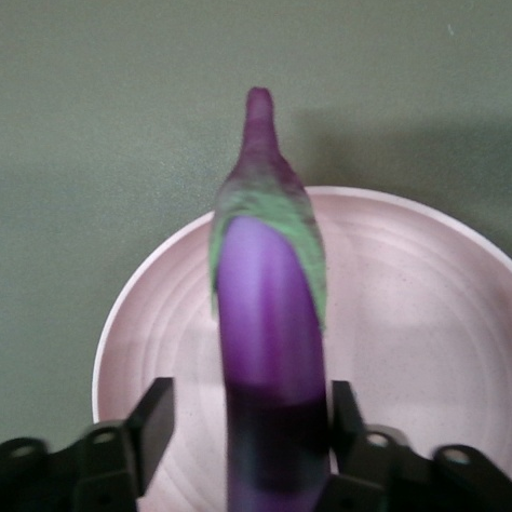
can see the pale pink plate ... True.
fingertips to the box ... Not in the image.
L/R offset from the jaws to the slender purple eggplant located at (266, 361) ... Right: 7 mm.
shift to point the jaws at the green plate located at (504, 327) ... Green plate not visible.
